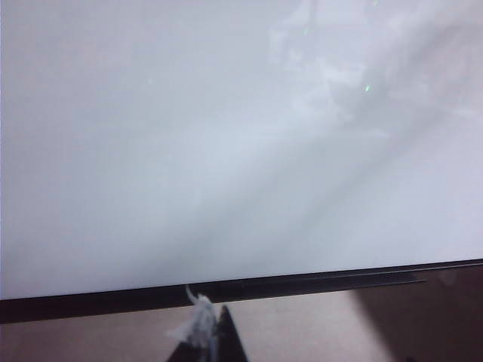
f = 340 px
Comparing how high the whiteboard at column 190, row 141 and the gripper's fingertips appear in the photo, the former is higher.
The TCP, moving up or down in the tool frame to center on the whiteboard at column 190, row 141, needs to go 7 centimeters down.
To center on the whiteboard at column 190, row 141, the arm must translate left.
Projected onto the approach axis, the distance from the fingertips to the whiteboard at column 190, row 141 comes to 31 centimeters.
